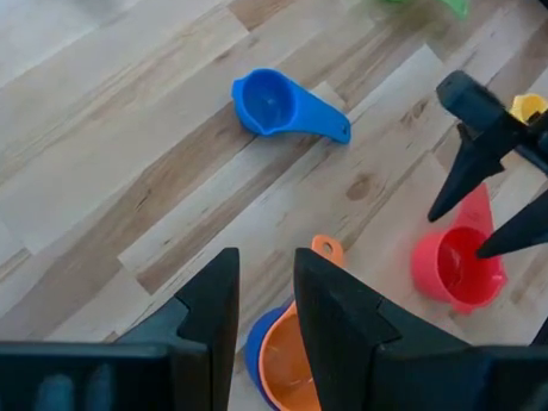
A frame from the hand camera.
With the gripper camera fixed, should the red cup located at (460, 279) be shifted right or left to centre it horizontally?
Left
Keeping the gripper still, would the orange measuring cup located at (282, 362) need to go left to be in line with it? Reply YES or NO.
YES
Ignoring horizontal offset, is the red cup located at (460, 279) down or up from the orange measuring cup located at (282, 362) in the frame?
Up
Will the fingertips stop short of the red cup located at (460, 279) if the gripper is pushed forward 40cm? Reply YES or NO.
NO
